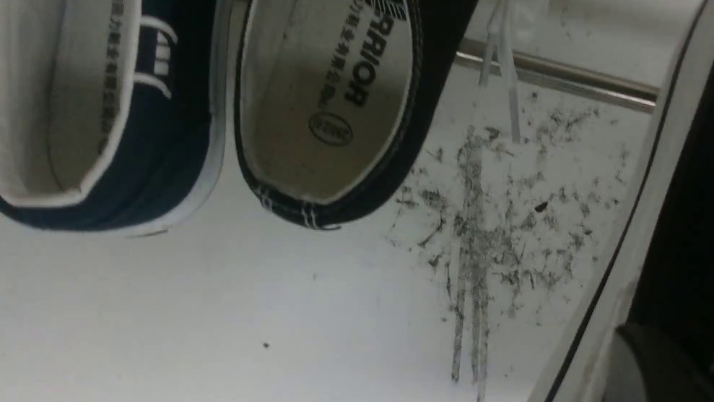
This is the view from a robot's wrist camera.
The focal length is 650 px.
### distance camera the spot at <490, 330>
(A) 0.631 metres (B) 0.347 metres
(B) 0.347 metres

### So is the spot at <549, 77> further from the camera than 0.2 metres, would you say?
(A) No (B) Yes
(B) Yes

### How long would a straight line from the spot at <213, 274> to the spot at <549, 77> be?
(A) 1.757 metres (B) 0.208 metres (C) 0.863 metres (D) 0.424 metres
(B) 0.208 metres

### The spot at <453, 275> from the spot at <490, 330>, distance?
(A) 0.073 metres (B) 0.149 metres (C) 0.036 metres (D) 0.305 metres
(C) 0.036 metres

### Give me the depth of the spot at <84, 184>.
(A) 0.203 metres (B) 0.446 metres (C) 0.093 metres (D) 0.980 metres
(A) 0.203 metres

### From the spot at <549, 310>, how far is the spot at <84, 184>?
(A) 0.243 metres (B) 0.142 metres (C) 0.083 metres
(A) 0.243 metres

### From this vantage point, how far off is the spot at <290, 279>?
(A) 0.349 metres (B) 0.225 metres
(A) 0.349 metres

